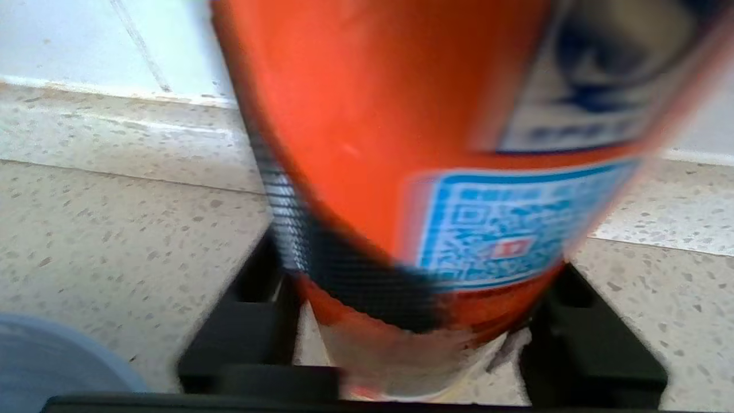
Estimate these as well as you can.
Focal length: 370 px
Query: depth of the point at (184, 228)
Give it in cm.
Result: about 17.4 cm
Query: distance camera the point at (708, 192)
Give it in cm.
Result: about 15.5 cm
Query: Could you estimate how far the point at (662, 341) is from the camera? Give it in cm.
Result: about 15.1 cm
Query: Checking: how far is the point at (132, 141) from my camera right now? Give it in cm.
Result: about 17.0 cm
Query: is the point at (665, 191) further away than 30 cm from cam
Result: no
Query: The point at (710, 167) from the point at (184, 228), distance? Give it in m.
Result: about 0.229 m
